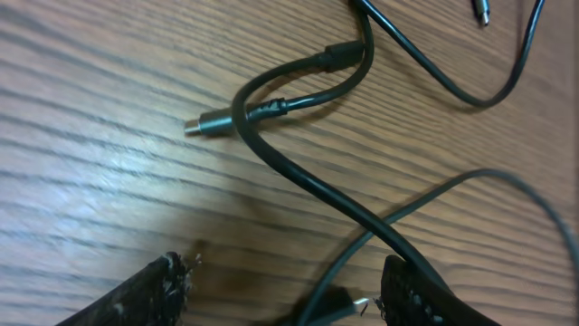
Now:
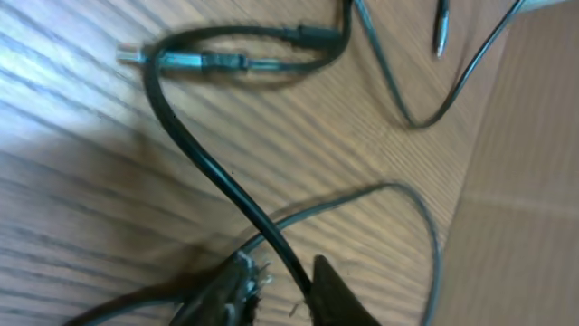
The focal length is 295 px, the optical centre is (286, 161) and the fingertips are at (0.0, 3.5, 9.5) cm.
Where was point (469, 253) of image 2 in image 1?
out of view
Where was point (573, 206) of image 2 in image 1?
out of view
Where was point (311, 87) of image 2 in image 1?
[356, 100]
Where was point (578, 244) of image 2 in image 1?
out of view
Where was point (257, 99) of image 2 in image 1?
[306, 129]
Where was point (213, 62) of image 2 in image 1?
[257, 112]
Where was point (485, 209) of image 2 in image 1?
out of view
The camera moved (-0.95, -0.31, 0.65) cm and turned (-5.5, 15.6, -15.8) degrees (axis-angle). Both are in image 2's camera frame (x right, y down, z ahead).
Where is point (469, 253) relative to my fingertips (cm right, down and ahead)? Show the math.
Same point in image 1: out of view, so can't triangulate
Depth by eye ≈ 23.6 cm
Right of the camera ≈ 14.8 cm
Down from the camera ≈ 7.4 cm
From the fingertips = (right, down, depth) - fingertips = (14.8, 7.4, 23.6) - (0.0, 3.5, 9.5) = (14.8, 3.9, 14.1) cm
Between the fingers? no
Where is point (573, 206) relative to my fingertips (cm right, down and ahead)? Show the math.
Same point in image 1: out of view, so can't triangulate
Depth by eye ≈ 20.3 cm
Right of the camera ≈ 20.0 cm
Down from the camera ≈ 3.1 cm
From the fingertips = (right, down, depth) - fingertips = (20.0, 3.1, 20.3) - (0.0, 3.5, 9.5) = (20.0, -0.4, 10.8) cm
Between the fingers? no
